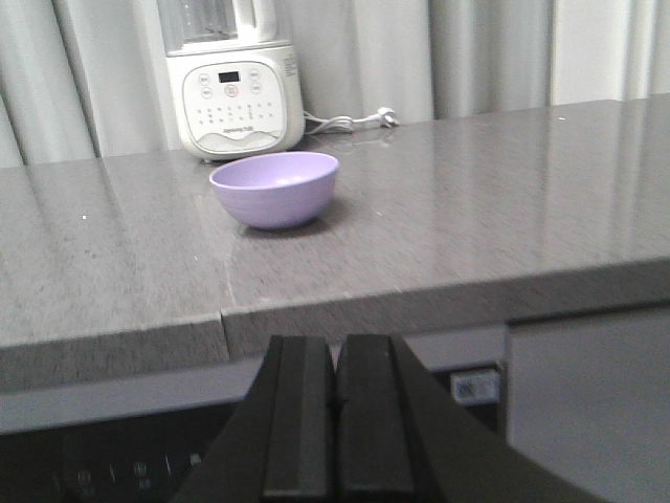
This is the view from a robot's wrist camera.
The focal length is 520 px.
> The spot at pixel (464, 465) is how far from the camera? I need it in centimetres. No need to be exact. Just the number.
7
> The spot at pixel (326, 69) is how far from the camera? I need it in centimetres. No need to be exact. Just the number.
96
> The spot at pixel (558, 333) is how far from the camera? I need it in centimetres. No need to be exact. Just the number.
43
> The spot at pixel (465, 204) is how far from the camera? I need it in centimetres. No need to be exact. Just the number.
55
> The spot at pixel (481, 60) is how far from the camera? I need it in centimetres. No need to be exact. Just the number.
99
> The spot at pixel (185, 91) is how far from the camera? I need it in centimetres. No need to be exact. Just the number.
76
